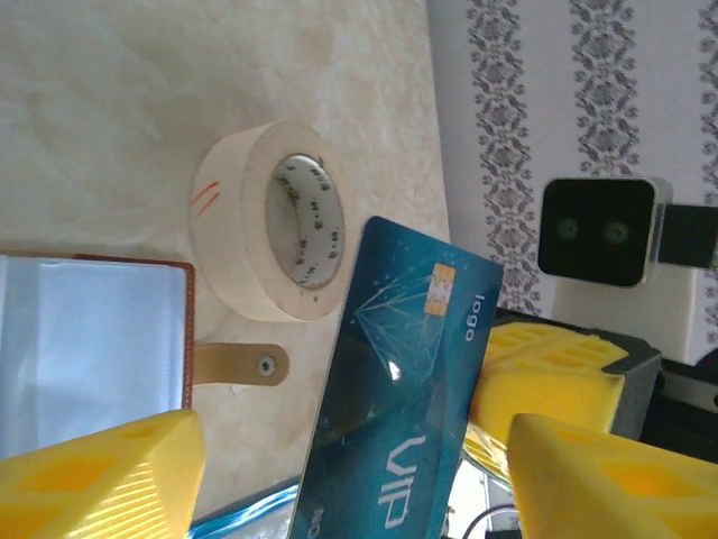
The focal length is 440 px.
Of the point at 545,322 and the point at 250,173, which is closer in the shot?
the point at 545,322

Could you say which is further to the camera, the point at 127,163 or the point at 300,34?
the point at 300,34

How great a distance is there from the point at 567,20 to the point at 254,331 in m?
0.588

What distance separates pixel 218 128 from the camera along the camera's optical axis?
0.819 feet

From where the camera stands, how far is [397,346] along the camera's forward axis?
90mm

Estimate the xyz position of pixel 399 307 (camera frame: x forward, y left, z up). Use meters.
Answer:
(0.088, -0.010, -0.007)

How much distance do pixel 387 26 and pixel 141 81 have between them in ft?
1.122

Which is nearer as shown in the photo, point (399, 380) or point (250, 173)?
point (399, 380)

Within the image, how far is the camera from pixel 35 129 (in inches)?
6.57

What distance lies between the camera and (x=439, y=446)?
10.5cm

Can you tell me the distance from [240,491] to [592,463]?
0.230 metres

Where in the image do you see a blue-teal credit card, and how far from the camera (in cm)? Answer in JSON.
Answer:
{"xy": [406, 371], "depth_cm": 9.3}

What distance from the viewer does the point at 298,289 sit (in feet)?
0.818

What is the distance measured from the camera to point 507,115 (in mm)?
625

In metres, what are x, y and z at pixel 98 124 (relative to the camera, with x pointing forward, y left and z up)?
(0.189, 0.110, 0.064)

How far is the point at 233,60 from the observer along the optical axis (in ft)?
0.864

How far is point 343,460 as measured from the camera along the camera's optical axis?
0.281 feet

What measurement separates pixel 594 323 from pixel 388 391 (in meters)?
0.129
